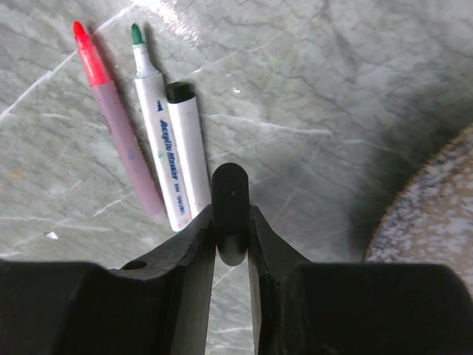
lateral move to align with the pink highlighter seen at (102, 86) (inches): left by 2.3
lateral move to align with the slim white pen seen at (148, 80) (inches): left by 1.4
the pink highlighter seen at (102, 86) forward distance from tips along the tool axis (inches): 1.3
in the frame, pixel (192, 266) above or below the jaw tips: below
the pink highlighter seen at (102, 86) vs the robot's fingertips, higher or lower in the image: higher
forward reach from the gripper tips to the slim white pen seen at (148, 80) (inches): 1.2
